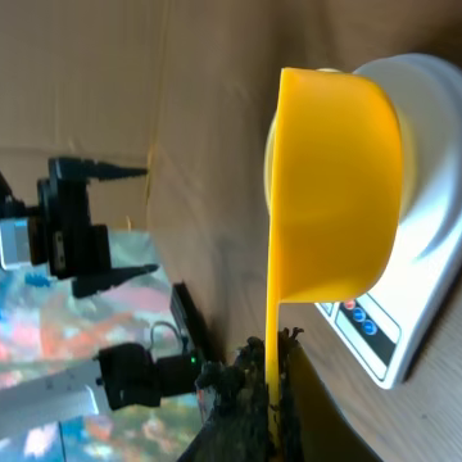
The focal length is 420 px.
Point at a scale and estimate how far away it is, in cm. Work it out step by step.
Location: (381, 321)
Edge pixels: (383, 388), (436, 58)
Size in the image = sqrt((436 - 383)^2 + (388 - 58)^2) = 334 px
Real size: about 22.7 cm
Depth = focal length * real size / size in the image = 420 * 22.7 / 334 = 28.5 cm
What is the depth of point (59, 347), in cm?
120.9
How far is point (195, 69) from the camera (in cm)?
72.1
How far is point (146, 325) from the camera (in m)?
1.283
